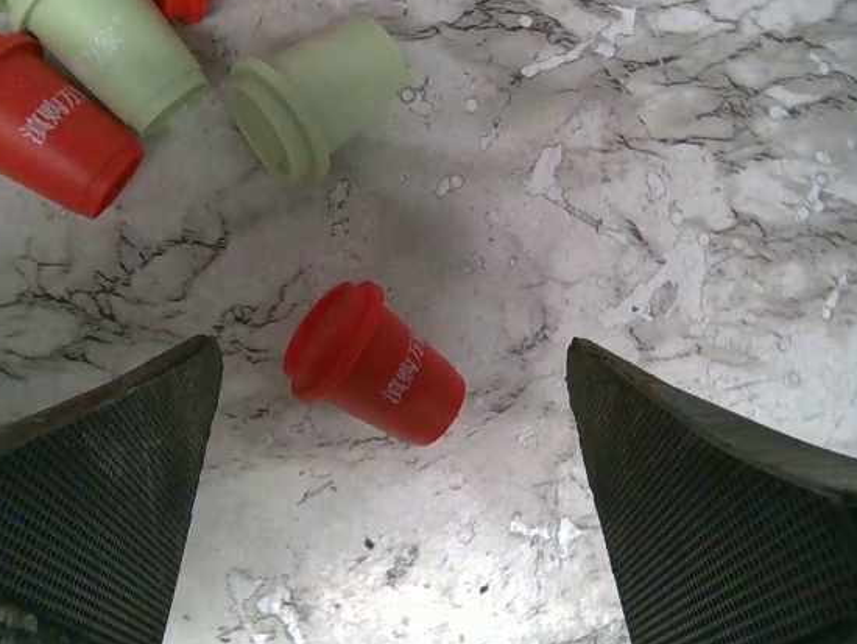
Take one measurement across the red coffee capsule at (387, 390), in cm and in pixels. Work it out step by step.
Real size: about 4.8 cm
Edge pixels: (310, 313), (436, 439)
Size in the image = sqrt((436 - 310)^2 + (439 - 313)^2) = 178 px
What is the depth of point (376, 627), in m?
0.180
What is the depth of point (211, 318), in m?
0.176
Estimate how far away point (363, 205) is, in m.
0.185
